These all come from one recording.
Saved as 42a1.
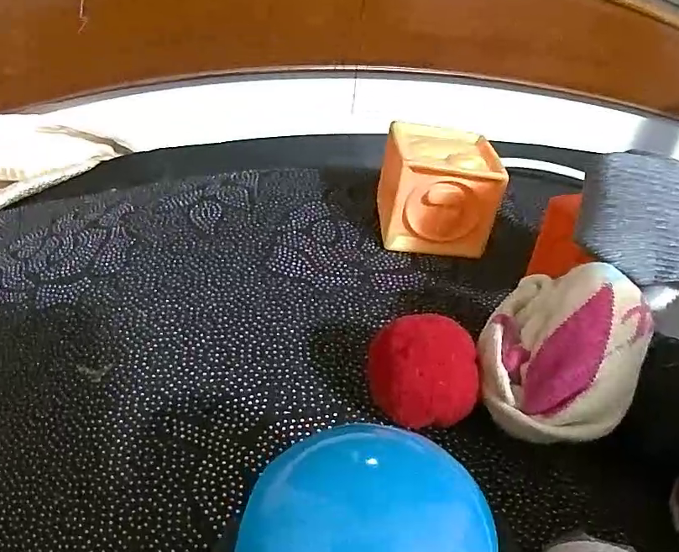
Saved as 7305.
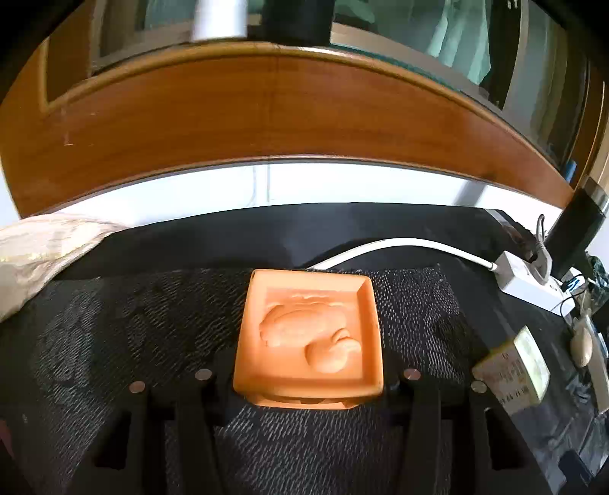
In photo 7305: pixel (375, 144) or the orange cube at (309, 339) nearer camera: The orange cube at (309, 339).
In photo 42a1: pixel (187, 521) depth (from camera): 5.6 in.
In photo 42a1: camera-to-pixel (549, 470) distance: 6.5 in.
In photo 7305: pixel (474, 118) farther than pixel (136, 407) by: 5.7 in.
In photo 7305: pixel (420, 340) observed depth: 5.9 in.
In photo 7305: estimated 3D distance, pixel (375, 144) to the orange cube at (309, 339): 8.3 in.
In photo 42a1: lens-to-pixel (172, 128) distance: 14.6 in.
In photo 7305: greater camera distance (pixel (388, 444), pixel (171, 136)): Pixel (171, 136).
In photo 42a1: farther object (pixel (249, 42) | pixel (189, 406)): Pixel (249, 42).
